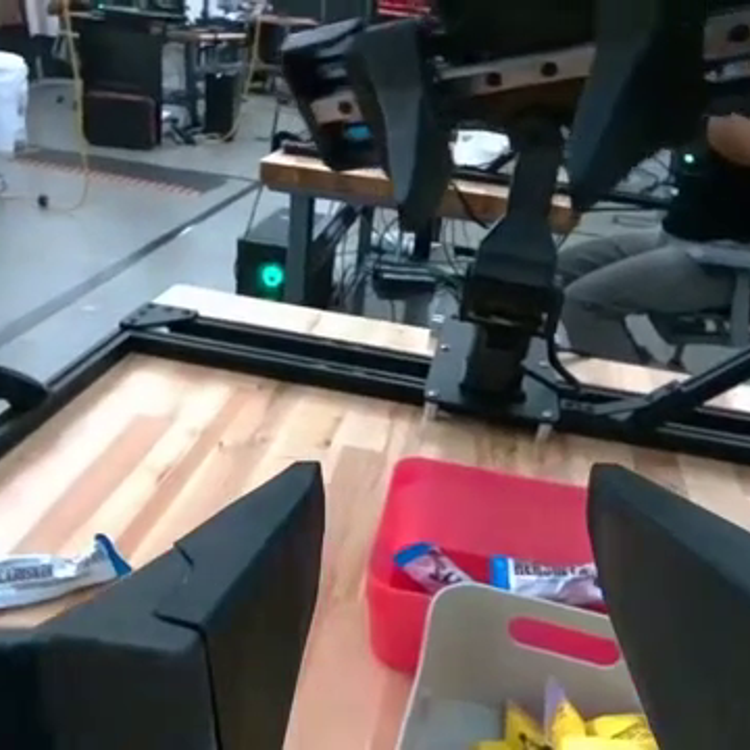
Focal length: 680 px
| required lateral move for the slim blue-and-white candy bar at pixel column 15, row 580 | Left. |
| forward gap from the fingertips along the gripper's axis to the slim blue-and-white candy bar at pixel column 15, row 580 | 230 mm. |
